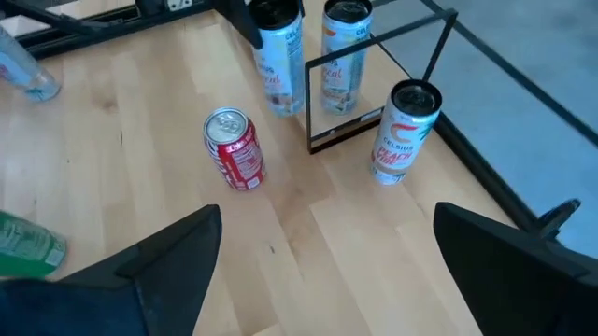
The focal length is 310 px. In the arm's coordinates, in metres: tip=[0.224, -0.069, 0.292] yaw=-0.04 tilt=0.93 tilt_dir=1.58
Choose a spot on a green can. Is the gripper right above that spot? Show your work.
Green can: pixel (32, 246)
Going straight down, the gripper lands at: (324, 318)
Gap right in the picture ≈ -0.348 m
Gap up in the picture ≈ 0.070 m
Picture right, in the arm's axes = (cos(yaw), sin(yaw)) = (cos(-0.04), sin(-0.04)) = (0.999, -0.040)
Picture up, in the arm's axes = (-sin(yaw), cos(yaw)) = (0.040, 0.999)
Move = gap right · picture right + gap up · picture up = -0.348 · (0.999, -0.040) + 0.070 · (0.040, 0.999) = (-0.345, 0.084) m
Target = tip + move = (0.224, -0.069) + (-0.345, 0.084) = (-0.121, 0.015) m
Distance to move = √((-0.345)² + 0.084²) = 0.355 m
Lined up (within 0.02 m)? 0.355 ≥ 0.02, so no
